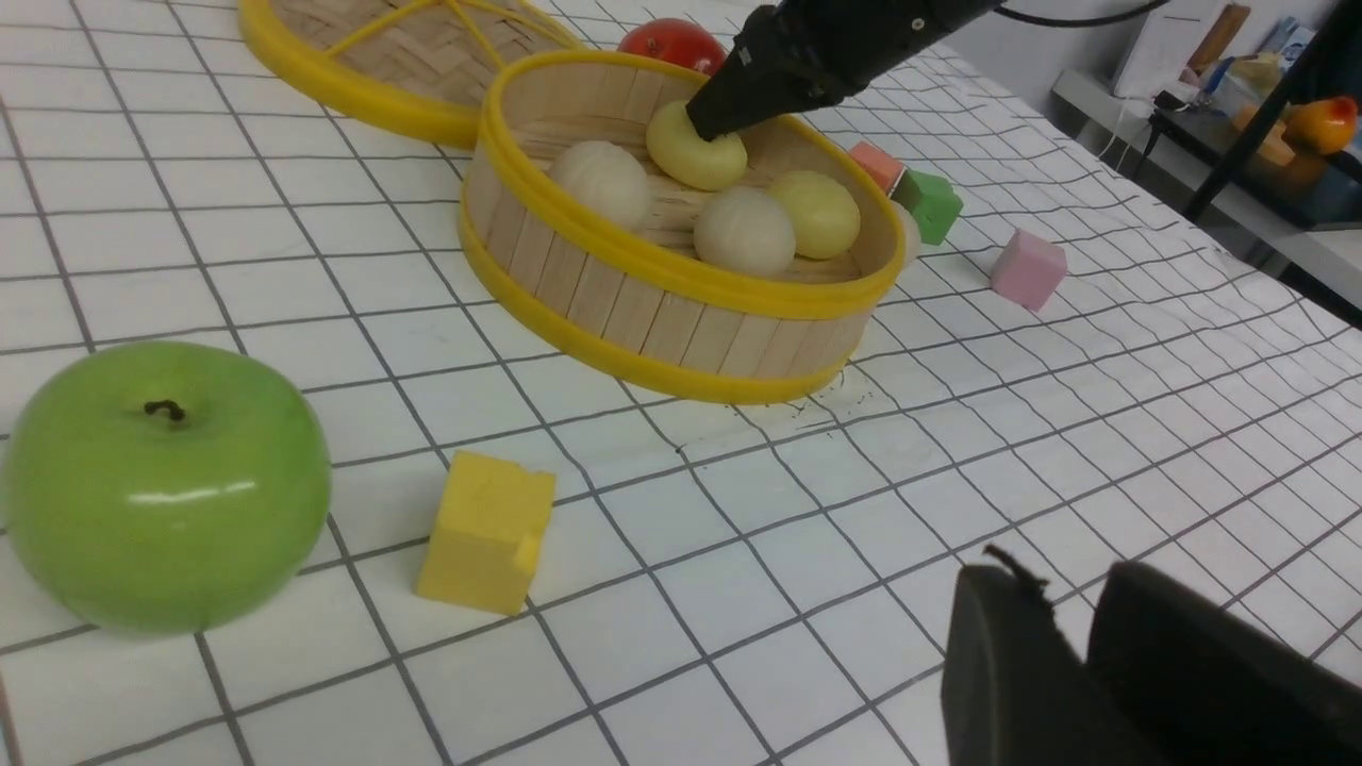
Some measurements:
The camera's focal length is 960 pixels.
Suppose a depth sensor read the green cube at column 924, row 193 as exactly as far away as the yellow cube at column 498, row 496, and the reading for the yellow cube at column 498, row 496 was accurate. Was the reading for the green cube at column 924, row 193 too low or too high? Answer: Too low
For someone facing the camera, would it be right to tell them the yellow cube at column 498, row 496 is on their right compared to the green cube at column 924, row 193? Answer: Yes
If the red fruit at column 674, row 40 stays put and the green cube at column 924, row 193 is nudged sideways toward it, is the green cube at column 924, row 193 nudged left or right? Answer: Left
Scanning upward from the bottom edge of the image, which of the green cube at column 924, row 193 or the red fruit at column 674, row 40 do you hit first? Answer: The green cube
